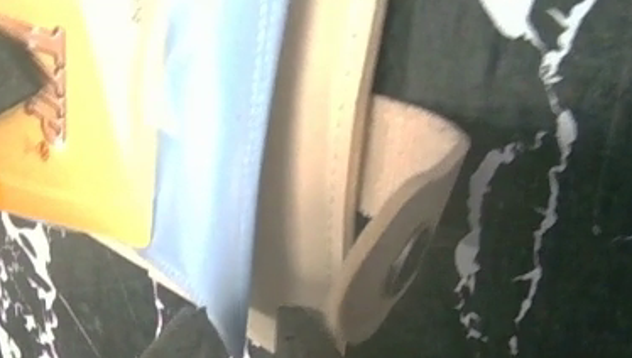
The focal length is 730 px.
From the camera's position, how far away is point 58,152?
16.0cm

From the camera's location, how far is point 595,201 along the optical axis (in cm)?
10.7

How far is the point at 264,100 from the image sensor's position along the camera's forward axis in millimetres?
124

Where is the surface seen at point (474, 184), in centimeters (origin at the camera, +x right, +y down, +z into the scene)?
(2.4, 0.1, 11.8)

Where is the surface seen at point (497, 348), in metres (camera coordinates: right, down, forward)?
(0.030, 0.029, 0.125)

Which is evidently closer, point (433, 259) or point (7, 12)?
point (433, 259)

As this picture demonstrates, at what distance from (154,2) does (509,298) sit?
0.266 feet

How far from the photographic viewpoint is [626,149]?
102 millimetres

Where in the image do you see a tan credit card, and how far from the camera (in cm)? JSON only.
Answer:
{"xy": [39, 0], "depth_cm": 14.6}

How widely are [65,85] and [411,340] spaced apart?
88 millimetres

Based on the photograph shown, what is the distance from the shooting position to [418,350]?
0.136m

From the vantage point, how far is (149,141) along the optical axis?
148 millimetres

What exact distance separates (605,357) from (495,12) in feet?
0.176

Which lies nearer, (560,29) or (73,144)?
(560,29)

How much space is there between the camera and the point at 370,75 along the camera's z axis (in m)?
0.118

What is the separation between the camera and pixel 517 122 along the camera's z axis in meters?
0.110

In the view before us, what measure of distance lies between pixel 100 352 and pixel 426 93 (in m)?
0.146

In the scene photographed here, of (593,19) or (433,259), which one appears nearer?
(593,19)
